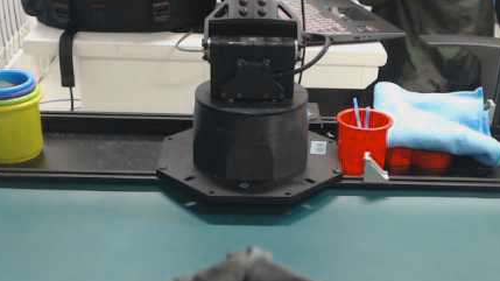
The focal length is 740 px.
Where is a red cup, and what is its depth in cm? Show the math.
Pixel: (361, 140)
Endpoints: (337, 142), (386, 142)
Apparent span = 386 − 337 = 49 px
Actual span ≈ 5.3 cm
Distance = focal length × actual span / apparent span = 740 × 5.3 / 49 = 80.0 cm
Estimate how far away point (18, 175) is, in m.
0.782
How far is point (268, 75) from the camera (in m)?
0.699
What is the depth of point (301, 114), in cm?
74.3
